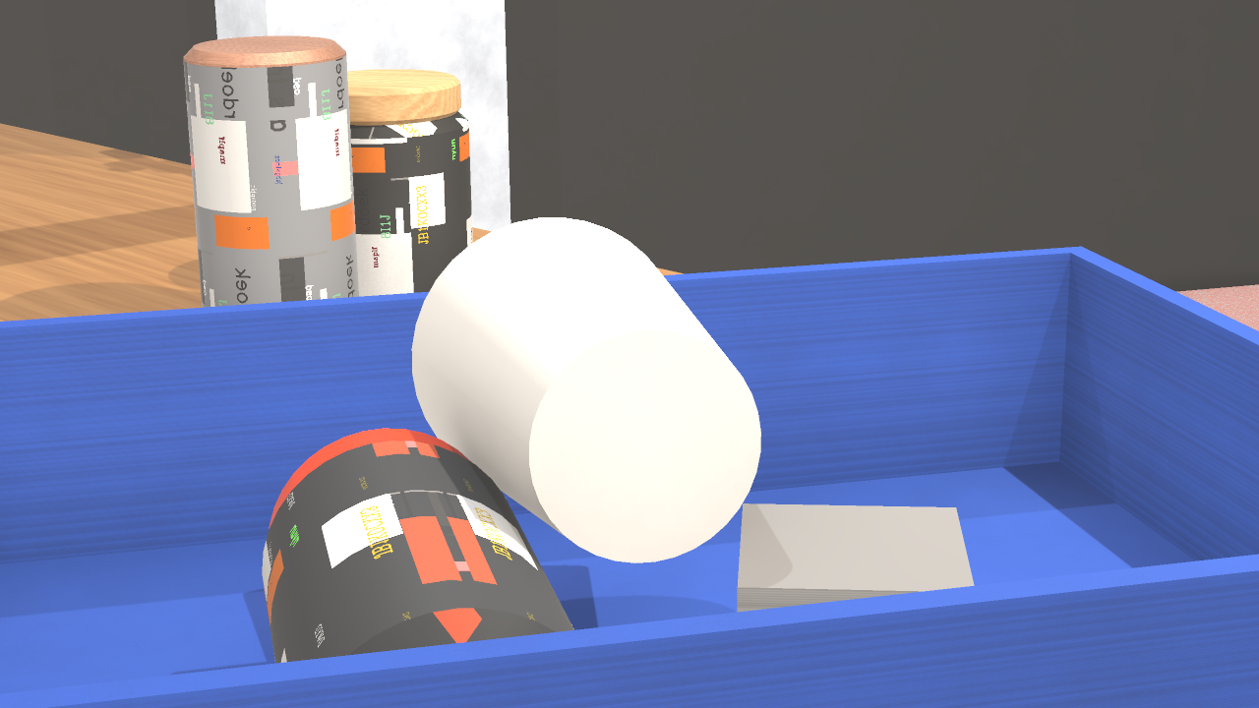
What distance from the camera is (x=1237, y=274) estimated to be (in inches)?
141.90

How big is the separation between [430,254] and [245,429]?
281 millimetres

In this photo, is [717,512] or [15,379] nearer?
[717,512]

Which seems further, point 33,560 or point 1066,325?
point 1066,325

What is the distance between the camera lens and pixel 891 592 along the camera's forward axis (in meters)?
0.417

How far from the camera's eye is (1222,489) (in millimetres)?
546

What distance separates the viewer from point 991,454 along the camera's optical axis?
641 mm

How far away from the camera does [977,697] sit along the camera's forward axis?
36.5cm

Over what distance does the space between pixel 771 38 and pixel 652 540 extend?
2860 millimetres

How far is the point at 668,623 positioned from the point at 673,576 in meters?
0.205

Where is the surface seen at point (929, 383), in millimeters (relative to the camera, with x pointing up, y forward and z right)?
(-9, 628, 98)

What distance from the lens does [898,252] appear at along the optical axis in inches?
134.05

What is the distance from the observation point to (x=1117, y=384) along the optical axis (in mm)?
603

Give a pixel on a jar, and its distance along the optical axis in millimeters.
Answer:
(397, 553), 407 millimeters

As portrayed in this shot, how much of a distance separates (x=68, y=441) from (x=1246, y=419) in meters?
0.336

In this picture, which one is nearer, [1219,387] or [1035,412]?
[1219,387]

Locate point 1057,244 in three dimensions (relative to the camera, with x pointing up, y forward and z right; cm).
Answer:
(19.8, 348.5, 77.4)

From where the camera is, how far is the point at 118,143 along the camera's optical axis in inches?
118.00
